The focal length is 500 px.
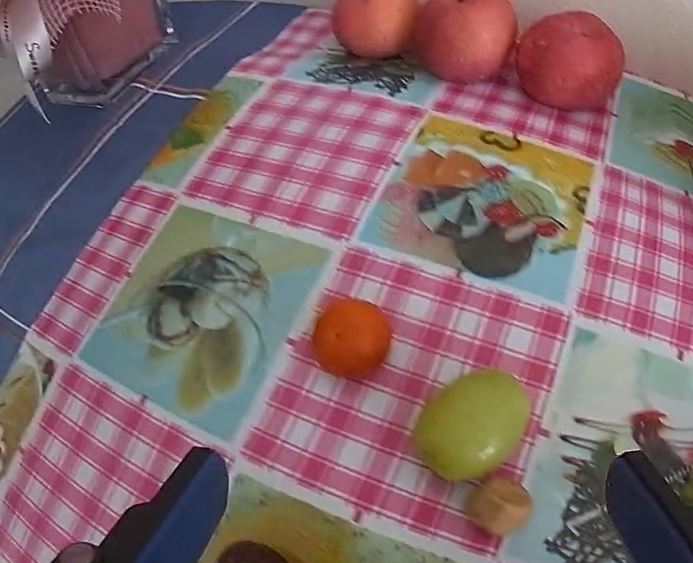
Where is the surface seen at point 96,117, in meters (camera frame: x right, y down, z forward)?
(-0.224, -0.146, 0.383)

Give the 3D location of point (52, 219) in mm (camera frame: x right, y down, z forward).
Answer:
(-219, -48, 319)

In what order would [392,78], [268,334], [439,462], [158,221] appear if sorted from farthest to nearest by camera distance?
[392,78] > [158,221] > [268,334] > [439,462]

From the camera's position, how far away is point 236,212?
0.29 meters

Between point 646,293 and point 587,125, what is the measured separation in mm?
144

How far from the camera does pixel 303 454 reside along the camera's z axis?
211mm

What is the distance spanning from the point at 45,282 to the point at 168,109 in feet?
0.55

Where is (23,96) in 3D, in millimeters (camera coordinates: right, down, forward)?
(-372, -212, 446)

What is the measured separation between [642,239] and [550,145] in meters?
0.09

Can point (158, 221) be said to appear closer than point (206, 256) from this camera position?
No

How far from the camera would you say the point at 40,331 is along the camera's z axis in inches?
10.51

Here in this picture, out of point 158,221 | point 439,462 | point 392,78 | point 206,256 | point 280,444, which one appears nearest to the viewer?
point 439,462

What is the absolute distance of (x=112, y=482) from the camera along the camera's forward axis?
213mm

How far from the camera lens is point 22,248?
0.31 m

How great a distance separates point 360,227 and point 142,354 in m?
0.14

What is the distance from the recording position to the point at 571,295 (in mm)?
231

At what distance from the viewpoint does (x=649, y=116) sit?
12.09 inches

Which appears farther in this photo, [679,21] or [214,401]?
[679,21]

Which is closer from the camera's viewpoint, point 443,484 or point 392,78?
point 443,484

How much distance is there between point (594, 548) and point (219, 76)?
0.42 metres

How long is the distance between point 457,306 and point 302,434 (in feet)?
0.32

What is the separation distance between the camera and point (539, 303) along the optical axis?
9.12 inches

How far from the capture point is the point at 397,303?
0.803ft
